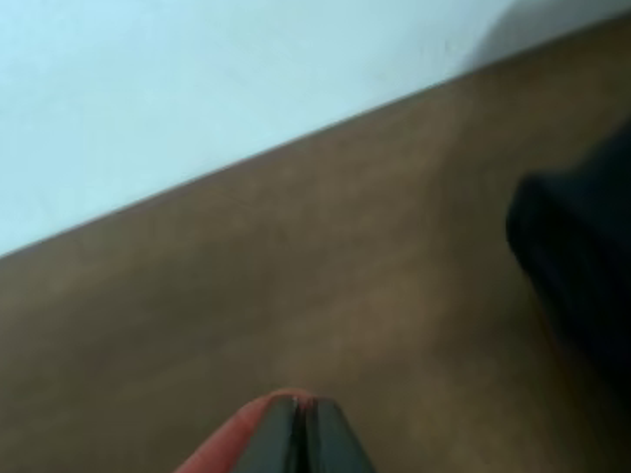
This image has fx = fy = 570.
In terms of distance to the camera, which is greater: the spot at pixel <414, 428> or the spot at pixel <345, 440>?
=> the spot at pixel <414, 428>
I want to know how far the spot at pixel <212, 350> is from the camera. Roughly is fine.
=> 18cm
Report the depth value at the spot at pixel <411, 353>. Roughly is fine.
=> 16cm
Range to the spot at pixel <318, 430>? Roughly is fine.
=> 8cm
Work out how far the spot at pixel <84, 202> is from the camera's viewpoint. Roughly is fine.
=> 23cm
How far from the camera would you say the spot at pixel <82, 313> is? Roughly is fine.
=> 20cm
